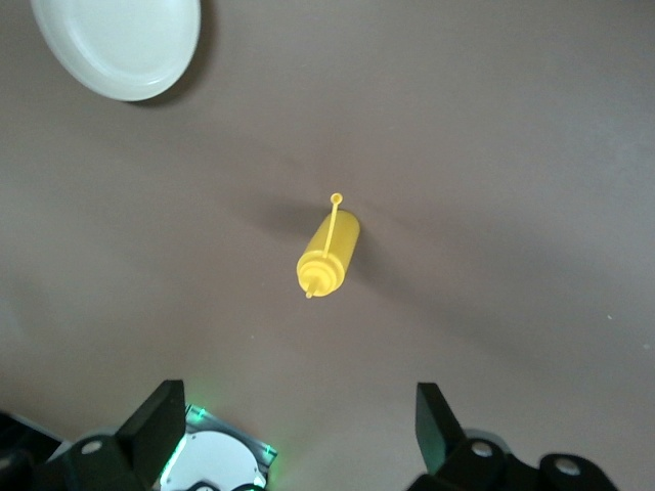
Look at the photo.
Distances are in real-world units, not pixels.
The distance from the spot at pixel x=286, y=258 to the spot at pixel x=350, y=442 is thirty-four centimetres.
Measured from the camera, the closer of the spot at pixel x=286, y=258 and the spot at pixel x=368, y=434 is the spot at pixel x=286, y=258.
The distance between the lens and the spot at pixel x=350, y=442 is sixty-six centimetres.
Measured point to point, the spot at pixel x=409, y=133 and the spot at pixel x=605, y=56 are twenty centimetres apart.
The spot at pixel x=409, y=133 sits forty-five centimetres from the camera.
